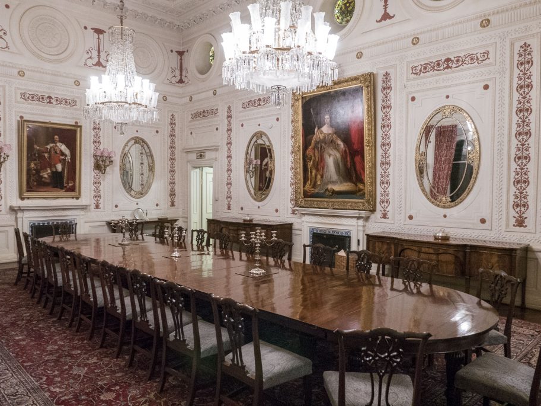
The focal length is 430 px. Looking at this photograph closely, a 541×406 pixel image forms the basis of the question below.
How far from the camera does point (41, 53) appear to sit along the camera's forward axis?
29.9 feet

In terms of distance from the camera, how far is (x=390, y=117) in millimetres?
7220

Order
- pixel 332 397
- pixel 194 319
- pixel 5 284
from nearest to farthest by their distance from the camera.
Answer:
pixel 332 397 → pixel 194 319 → pixel 5 284

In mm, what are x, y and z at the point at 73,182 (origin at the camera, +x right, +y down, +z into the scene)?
(-4415, -464, 9563)

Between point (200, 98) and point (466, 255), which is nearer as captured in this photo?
point (466, 255)

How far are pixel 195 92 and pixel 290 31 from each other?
6.63 metres

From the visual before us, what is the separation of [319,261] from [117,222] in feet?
20.5

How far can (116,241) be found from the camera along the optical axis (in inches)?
262

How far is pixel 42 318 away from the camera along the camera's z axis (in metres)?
5.25

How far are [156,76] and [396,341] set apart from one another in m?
10.1

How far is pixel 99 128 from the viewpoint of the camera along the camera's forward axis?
32.7 feet

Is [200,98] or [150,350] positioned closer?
[150,350]

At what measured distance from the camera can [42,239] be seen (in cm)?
703

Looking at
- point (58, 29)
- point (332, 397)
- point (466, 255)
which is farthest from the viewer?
point (58, 29)

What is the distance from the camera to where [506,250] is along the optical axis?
5.42 meters

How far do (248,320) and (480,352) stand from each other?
196 centimetres

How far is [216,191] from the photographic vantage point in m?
10.5

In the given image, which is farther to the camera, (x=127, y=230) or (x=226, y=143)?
(x=226, y=143)

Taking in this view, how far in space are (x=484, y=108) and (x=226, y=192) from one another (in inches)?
231

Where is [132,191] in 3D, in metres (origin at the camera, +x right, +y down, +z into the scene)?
(-3.42, -0.28, 10.61)

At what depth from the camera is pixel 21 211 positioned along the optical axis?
345 inches

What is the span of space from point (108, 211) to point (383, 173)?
6.46 m

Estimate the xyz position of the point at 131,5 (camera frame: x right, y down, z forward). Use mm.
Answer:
(-3236, -4617, 10003)
